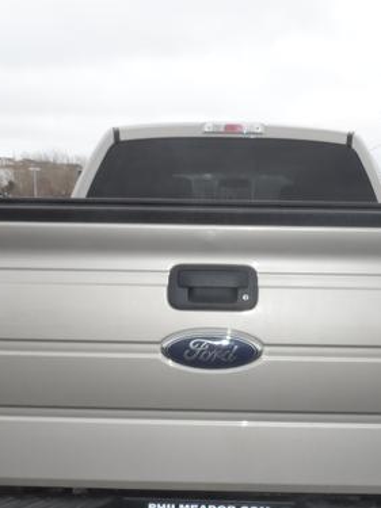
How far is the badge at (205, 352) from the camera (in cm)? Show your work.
Edges: (160, 350), (262, 350)
Actual span ≈ 25.1 cm
Span in the image = 262 - 160 = 102 px
Focal length ≈ 600 px
Distance from the camera = focal length · actual span / span in the image = 600 · 25.1 / 102 = 147.6 cm
